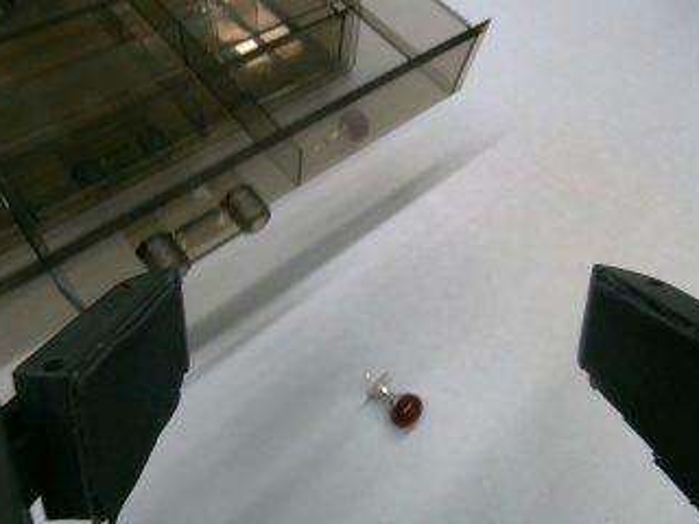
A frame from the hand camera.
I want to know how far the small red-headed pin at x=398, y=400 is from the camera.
14.9 cm

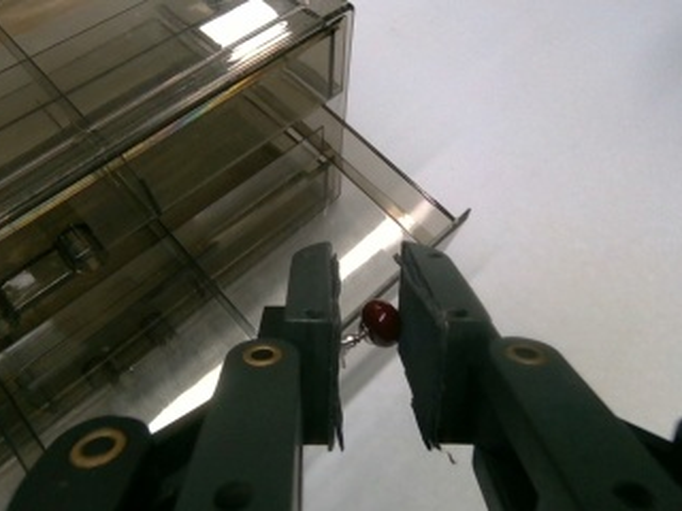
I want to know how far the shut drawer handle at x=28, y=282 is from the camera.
11.0 cm

